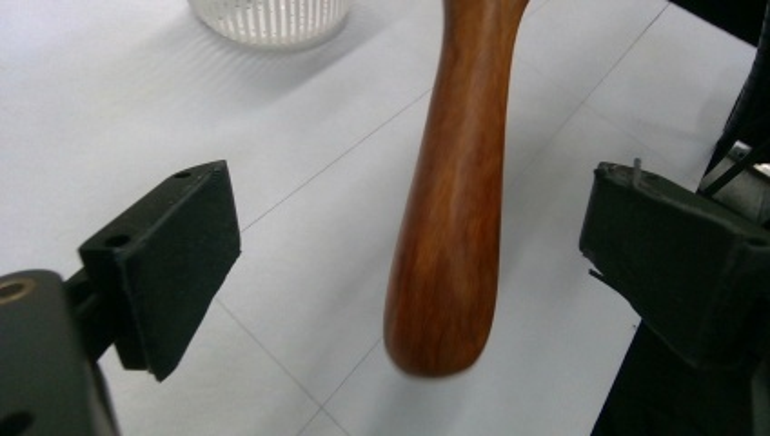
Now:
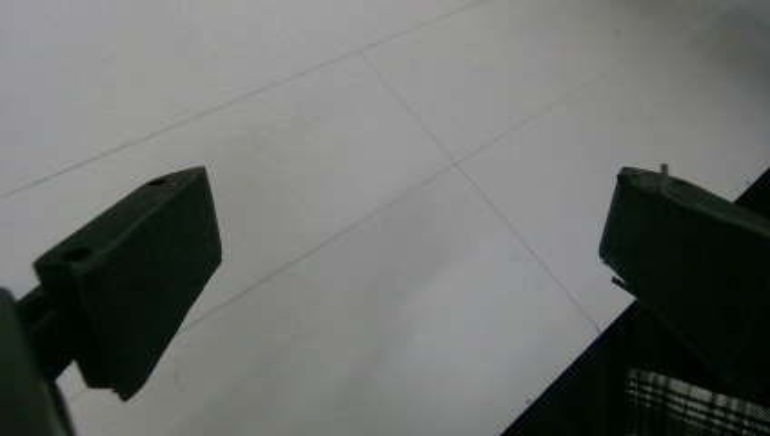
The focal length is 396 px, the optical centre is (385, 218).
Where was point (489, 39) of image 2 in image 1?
[348, 211]
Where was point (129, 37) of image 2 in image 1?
out of view
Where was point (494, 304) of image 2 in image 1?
out of view
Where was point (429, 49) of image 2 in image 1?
[279, 244]
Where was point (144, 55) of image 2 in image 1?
out of view
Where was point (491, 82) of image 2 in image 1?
[355, 272]
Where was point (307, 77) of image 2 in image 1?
hidden
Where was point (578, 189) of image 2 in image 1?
[466, 393]
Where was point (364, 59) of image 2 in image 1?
hidden
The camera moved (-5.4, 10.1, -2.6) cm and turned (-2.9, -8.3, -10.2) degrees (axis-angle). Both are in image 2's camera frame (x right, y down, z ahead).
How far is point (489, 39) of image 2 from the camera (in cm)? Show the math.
Same point in image 1: (348, 211)
Lens distortion: small
With the camera's turn undone = (348, 211) rotated by (2.9, 8.3, 10.2) degrees = (409, 190)
Parallax in y = 190 - 39 = 151 px
Pixels from centre = 190 - 218 = -28 px
Depth = (focal length × move down - pixels from centre × move ahead) / parallax = (396 × 10.1 - (-28) × (-2.6)) / 151 = (3999.6 - 72.8) / 151 = 3926.8 / 151 = 26.0 cm
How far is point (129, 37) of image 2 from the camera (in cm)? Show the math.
Same point in image 1: out of view, so can't triangulate
Depth by eye ≈ 21.4 cm
